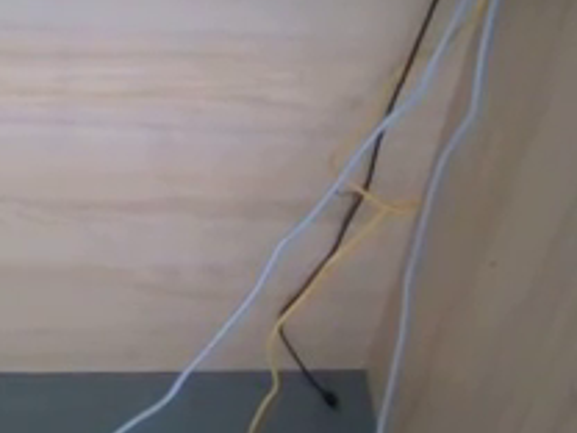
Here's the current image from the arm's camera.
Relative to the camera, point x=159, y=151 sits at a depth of 40 in.
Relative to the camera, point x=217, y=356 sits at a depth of 50 in.
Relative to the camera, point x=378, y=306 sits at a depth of 48 in.
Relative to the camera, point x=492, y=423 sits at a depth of 36 in.
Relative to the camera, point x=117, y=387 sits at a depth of 49 in.
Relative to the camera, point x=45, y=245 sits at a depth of 43 in.
